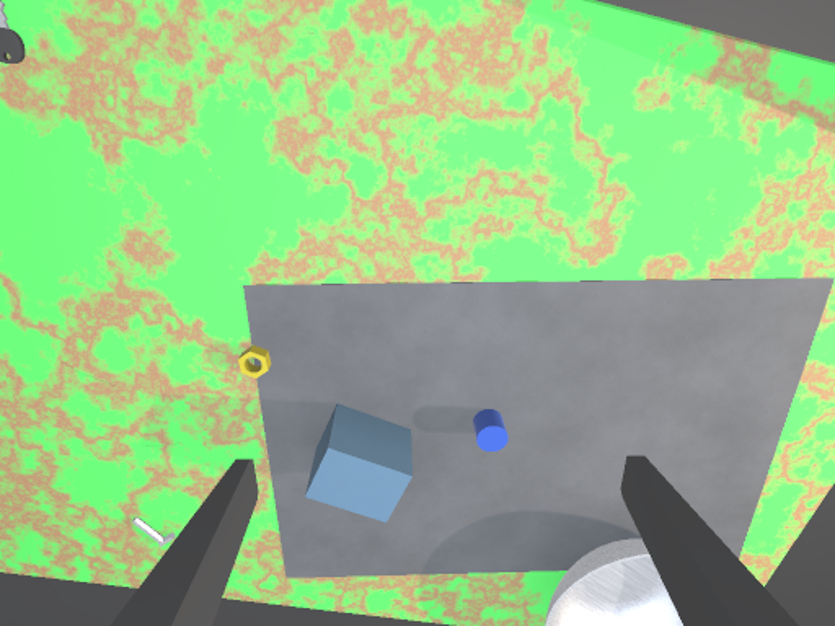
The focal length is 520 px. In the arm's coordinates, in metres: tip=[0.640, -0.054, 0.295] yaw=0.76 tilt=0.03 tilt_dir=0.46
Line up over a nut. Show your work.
Nut: at (250, 367)
Where the gripper would land: (416, 235)
Error right in the image: about -0.121 m
Error up in the image: about -0.094 m
Image right, in the arm's axes = (cos(yaw), sin(yaw)) = (cos(0.76), sin(0.76)) = (0.725, 0.689)
Image up, in the arm's axes = (-sin(yaw), cos(yaw)) = (-0.689, 0.725)
Move = error right * image right + error up * image up = -0.121 * (0.725, 0.689) + (-0.094) * (-0.689, 0.725) = (-0.023, -0.152) m
Target = tip + move = (0.640, -0.054) + (-0.023, -0.152) = (0.617, -0.206) m
Length of the move = sqrt((-0.023)^2 + (-0.152)^2) = 0.154 m
Lined up before moving (within 0.02 m)? 0.154 >= 0.02, so no
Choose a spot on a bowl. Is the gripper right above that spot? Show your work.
Bowl: at (612, 590)
Where the gripper would land: (416, 235)
Error right in the image: about 0.178 m
Error up in the image: about -0.341 m
Image right, in the arm's axes = (cos(yaw), sin(yaw)) = (cos(0.76), sin(0.76)) = (0.725, 0.689)
Image up, in the arm's axes = (-sin(yaw), cos(yaw)) = (-0.689, 0.725)
Move = error right * image right + error up * image up = 0.178 * (0.725, 0.689) + (-0.341) * (-0.689, 0.725) = (0.364, -0.125) m
Target = tip + move = (0.640, -0.054) + (0.364, -0.125) = (1.004, -0.179) m
Length of the move = sqrt(0.364^2 + (-0.125)^2) = 0.385 m
Lined up (within 0.02 m)? 0.385 >= 0.02, so no
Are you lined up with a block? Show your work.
Block: at (361, 463)
Where the gripper would land: (416, 235)
Error right in the image: about -0.040 m
Error up in the image: about -0.144 m
Image right, in the arm's axes = (cos(yaw), sin(yaw)) = (cos(0.76), sin(0.76)) = (0.725, 0.689)
Image up, in the arm's axes = (-sin(yaw), cos(yaw)) = (-0.689, 0.725)
Move = error right * image right + error up * image up = -0.040 * (0.725, 0.689) + (-0.144) * (-0.689, 0.725) = (0.070, -0.132) m
Target = tip + move = (0.640, -0.054) + (0.070, -0.132) = (0.710, -0.186) m
Length of the move = sqrt(0.070^2 + (-0.132)^2) = 0.149 m
Lined up (within 0.02 m)? 0.149 >= 0.02, so no
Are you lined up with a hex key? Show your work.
Hex key: at (152, 532)
Where the gripper would land: (416, 235)
Error right in the image: about -0.225 m
Error up in the image: about -0.251 m
Image right, in the arm's axes = (cos(yaw), sin(yaw)) = (cos(0.76), sin(0.76)) = (0.725, 0.689)
Image up, in the arm's axes = (-sin(yaw), cos(yaw)) = (-0.689, 0.725)
Move = error right * image right + error up * image up = -0.225 * (0.725, 0.689) + (-0.251) * (-0.689, 0.725) = (0.010, -0.337) m
Target = tip + move = (0.640, -0.054) + (0.010, -0.337) = (0.650, -0.391) m
Length of the move = sqrt(0.010^2 + (-0.337)^2) = 0.337 m
Lined up (within 0.02 m)? 0.337 >= 0.02, so no
